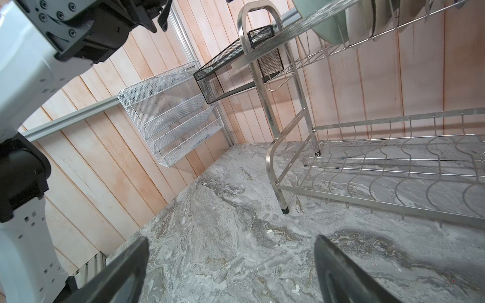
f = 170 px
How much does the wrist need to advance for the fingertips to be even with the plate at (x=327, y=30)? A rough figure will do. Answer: ~20 centimetres
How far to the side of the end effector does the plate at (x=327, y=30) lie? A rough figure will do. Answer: 12 centimetres right
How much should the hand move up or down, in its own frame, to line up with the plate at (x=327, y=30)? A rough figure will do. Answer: 12 centimetres up
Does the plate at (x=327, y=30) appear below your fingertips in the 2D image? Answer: no
